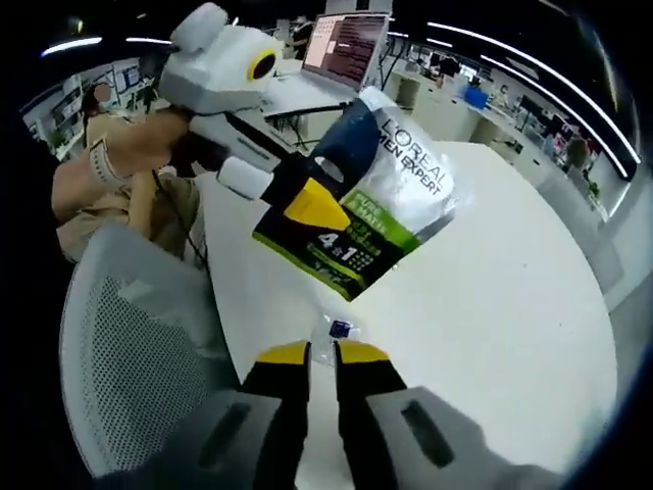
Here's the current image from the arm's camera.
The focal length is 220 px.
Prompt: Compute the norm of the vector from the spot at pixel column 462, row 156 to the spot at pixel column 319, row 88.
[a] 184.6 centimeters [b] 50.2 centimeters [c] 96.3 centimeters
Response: b

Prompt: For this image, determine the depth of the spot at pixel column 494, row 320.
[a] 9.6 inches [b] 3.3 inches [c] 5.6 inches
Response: a

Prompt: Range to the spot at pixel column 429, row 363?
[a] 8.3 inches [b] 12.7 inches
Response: a

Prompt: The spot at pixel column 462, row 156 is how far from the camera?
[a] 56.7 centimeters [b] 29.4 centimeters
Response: a

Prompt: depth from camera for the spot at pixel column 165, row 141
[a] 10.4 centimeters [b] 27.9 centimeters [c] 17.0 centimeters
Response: a

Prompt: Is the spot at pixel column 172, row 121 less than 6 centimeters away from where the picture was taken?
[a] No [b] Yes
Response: a

